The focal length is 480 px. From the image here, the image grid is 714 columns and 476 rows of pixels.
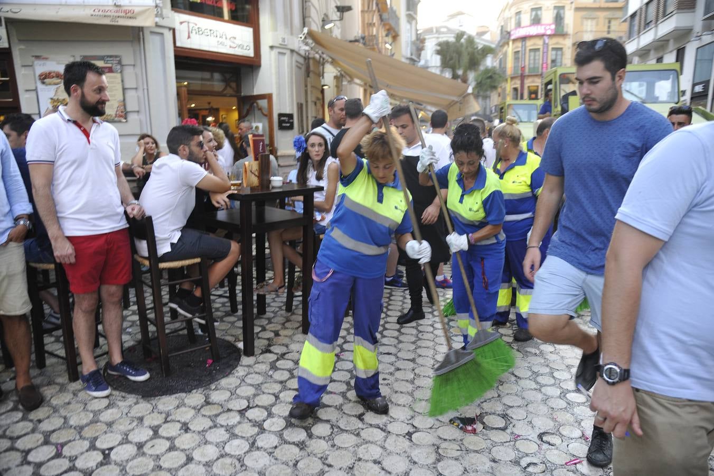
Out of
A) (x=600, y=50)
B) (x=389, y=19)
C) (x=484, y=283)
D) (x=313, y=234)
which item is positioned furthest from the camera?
(x=389, y=19)

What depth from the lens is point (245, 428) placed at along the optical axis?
2893mm

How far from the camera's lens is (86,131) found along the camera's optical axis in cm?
312

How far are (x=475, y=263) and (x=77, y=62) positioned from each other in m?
2.99

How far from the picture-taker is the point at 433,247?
4730 mm

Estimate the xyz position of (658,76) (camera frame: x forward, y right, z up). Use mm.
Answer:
(9570, 5964, 3194)

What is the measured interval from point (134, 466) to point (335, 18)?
17.7 m

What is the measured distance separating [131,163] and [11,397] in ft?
14.2

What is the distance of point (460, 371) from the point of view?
8.61 ft

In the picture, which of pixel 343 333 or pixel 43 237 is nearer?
pixel 43 237

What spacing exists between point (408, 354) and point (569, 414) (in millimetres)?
1309

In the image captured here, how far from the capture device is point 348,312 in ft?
16.4

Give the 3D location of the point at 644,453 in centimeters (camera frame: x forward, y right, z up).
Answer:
(139, 82, -62)

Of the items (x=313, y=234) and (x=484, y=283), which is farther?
(x=313, y=234)

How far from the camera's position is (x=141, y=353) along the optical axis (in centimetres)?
395

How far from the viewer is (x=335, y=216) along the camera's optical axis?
9.58 feet

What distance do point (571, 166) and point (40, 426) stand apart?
3381mm

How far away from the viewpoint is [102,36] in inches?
314

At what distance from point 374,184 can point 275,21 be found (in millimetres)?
9176

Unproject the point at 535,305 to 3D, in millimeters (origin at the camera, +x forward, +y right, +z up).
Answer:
(2389, 883, -335)

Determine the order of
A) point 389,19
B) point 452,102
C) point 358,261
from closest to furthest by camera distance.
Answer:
point 358,261 → point 452,102 → point 389,19

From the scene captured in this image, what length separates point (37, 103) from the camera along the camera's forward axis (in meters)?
7.89
